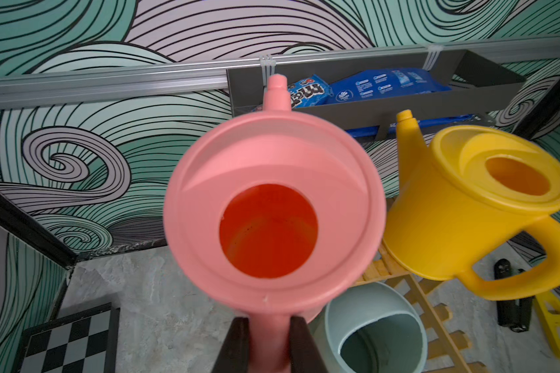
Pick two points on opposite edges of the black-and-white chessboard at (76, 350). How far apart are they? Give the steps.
Real span ~ 17.1 cm
Edge pixels: (19, 350), (115, 350)
Span in the image = 115 - 19 = 96 px
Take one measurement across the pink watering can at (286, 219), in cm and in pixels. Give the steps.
Real span ~ 8.2 cm
Edge pixels: (215, 299), (357, 142)
Span in the image = sqrt((357 - 215)**2 + (299 - 142)**2) = 212 px
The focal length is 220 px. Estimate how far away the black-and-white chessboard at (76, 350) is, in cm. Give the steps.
Depth = focal length * real span / span in the image = 220 * 17.1 / 96 = 39.2 cm
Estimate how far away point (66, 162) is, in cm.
42.5
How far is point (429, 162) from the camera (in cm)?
19.6
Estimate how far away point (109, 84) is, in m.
0.338
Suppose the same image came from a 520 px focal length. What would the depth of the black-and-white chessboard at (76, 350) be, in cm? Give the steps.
Depth = focal length * real span / span in the image = 520 * 17.1 / 96 = 92.6 cm
